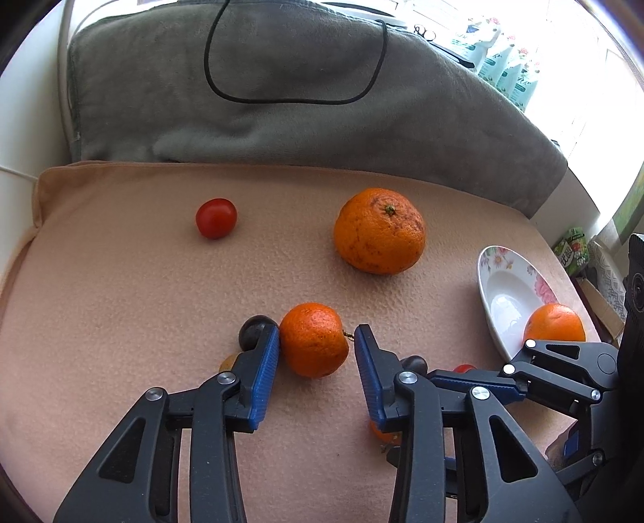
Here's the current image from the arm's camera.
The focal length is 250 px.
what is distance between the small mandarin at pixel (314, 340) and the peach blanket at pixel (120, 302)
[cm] ~13.3cm
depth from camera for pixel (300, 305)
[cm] ~13.0cm
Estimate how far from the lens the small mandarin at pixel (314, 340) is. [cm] ~11.4cm
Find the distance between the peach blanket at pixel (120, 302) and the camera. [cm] ~12.8cm
